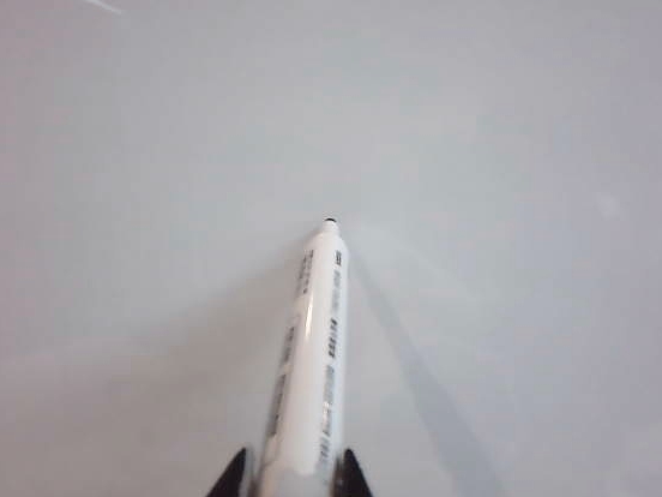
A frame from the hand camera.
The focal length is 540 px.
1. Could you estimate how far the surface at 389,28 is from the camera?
18.7 centimeters
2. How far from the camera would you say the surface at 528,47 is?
17.3 centimeters
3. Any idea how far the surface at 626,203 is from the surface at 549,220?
2.2 centimeters
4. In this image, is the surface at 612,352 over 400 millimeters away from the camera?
no
